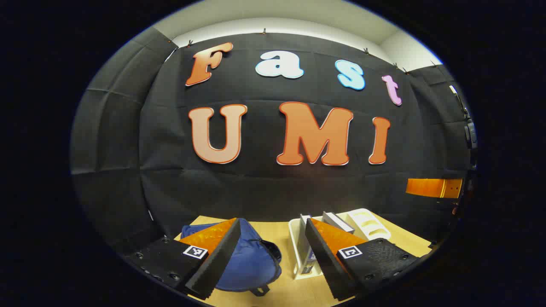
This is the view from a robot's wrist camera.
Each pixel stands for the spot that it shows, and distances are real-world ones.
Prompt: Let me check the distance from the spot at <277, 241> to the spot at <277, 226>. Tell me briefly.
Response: They're about 13.0 cm apart.

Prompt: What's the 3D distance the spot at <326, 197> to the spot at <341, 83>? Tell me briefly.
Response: Around 65.0 cm.

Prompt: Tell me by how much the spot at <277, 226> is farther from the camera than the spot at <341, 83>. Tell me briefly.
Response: 17.0 cm farther.

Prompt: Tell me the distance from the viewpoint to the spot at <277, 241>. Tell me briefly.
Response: Looks like 53.3 cm.

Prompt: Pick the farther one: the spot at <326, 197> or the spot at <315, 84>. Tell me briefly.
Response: The spot at <326, 197> is deeper.

